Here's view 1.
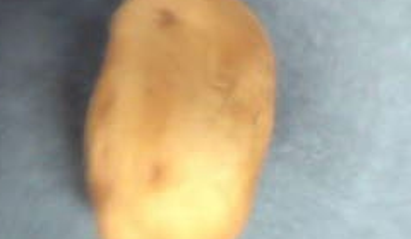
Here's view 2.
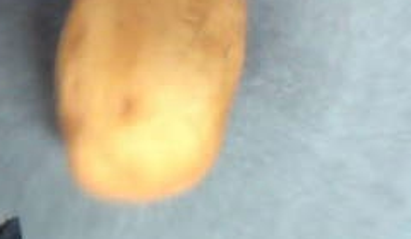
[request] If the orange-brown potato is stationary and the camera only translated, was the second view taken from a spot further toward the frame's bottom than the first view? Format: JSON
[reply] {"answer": "yes"}
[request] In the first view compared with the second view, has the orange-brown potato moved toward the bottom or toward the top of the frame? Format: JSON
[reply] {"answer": "toward the bottom"}
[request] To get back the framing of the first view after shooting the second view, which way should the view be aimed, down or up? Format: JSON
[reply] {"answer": "up"}
